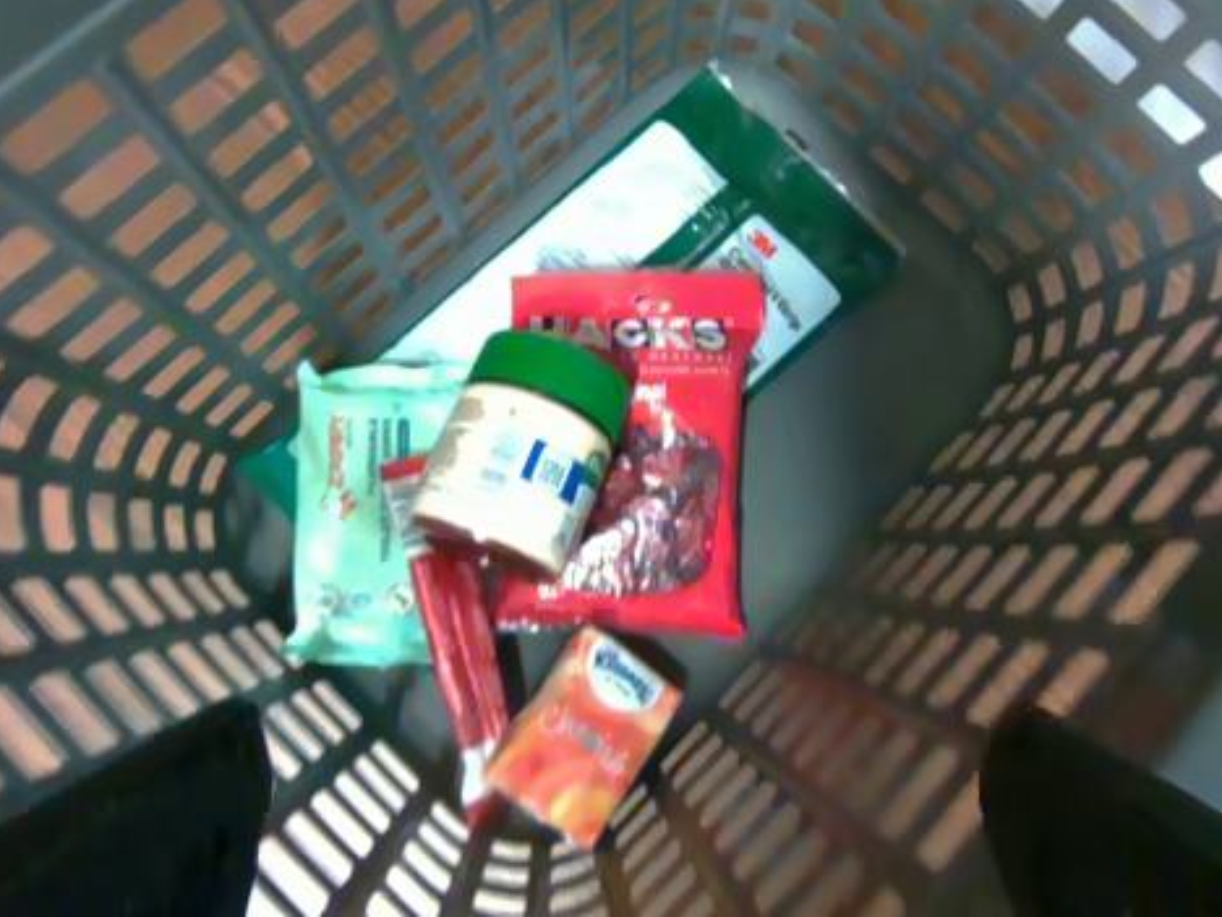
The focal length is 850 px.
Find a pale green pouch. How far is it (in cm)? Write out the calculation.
Pixel: (335, 500)
Edge pixels: (344, 664), (385, 364)
Apparent size = √((385 − 344)² + (664 − 364)²) = 303 px
Real size ≈ 13.0 cm
Distance from the camera = focal length × real size / apparent size = 850 × 13.0 / 303 = 36.5 cm
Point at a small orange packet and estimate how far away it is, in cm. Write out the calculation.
Pixel: (580, 735)
Edge pixels: (532, 815), (637, 652)
Apparent size = √((637 − 532)² + (815 − 652)²) = 194 px
Real size ≈ 7.7 cm
Distance from the camera = focal length × real size / apparent size = 850 × 7.7 / 194 = 33.7 cm
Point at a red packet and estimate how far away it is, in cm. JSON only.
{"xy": [654, 406], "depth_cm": 37.1}
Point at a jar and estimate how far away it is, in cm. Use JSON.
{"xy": [518, 445], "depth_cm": 31.4}
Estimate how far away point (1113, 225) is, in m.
0.347
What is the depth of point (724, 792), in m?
0.295
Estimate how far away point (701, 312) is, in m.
0.384
